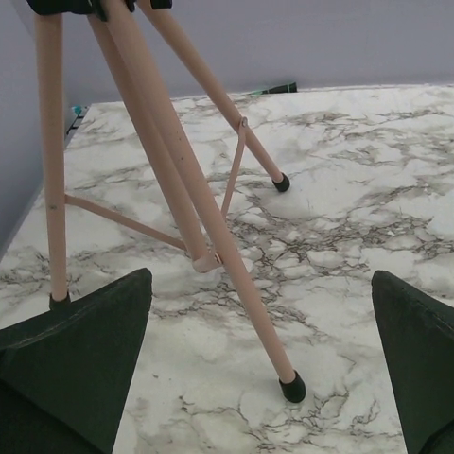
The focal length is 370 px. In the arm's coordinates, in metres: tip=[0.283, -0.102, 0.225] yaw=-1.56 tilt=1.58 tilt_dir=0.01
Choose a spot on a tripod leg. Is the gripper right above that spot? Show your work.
Tripod leg: pixel (125, 30)
Spot straight below the gripper: (283, 418)
Error right in the image ≈ -0.062 m
Error up in the image ≈ 0.102 m
Image right, in the arm's axes = (cos(yaw), sin(yaw)) = (cos(-1.56), sin(-1.56)) = (0.011, -1.000)
Image up, in the arm's axes = (-sin(yaw), cos(yaw)) = (1.000, 0.011)
Move = error right * image right + error up * image up = -0.062 * (0.011, -1.000) + 0.102 * (1.000, 0.011) = (0.101, 0.063) m
Target = tip + move = (0.283, -0.102) + (0.101, 0.063) = (0.384, -0.039) m
Distance to move = sqrt(0.101^2 + 0.063^2) = 0.119 m
Lined up (within 0.02 m)? 0.119 >= 0.02, so no
